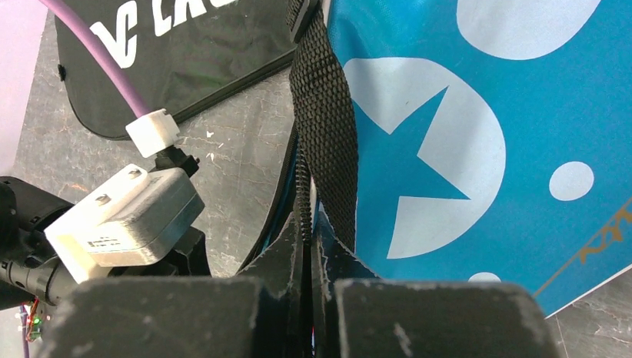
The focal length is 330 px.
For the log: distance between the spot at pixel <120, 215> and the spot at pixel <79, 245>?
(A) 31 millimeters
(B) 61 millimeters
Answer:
(A) 31 millimeters
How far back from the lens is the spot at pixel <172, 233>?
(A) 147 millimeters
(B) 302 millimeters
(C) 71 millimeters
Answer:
(A) 147 millimeters
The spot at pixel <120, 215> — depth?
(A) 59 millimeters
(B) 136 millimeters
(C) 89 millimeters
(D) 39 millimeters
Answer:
(B) 136 millimeters
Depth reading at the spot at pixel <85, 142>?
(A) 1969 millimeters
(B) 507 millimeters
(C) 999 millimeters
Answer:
(B) 507 millimeters
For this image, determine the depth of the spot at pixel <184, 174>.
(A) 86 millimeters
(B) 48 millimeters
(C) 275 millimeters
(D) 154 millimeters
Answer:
(D) 154 millimeters
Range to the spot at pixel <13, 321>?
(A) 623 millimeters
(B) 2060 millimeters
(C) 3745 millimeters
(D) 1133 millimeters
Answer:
(A) 623 millimeters
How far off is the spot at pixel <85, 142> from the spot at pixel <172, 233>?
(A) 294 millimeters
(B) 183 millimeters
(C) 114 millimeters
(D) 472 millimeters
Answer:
(D) 472 millimeters
